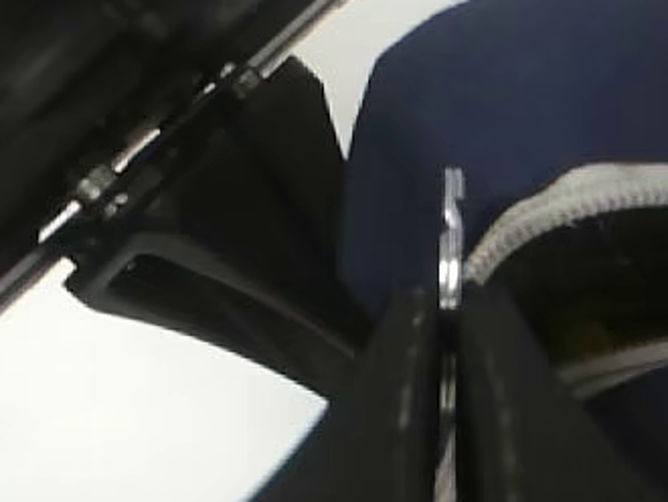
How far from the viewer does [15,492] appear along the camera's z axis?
424 millimetres

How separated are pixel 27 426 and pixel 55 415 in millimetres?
12

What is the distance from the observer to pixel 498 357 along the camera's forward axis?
3.82 inches

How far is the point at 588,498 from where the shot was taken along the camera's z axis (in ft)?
0.246

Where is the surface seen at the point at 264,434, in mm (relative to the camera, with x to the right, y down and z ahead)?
(-27, 72, 411)

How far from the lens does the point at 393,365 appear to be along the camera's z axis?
0.097 metres

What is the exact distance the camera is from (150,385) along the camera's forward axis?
436 mm

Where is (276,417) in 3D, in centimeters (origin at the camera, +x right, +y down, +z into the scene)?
(-2.2, 6.6, 41.3)

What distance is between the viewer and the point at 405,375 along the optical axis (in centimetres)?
9.5

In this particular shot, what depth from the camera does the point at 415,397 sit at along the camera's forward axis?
0.091 m

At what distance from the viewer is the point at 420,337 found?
0.102 meters

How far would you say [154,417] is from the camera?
0.427 metres

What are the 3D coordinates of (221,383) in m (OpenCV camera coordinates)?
(-0.045, 0.054, 0.428)
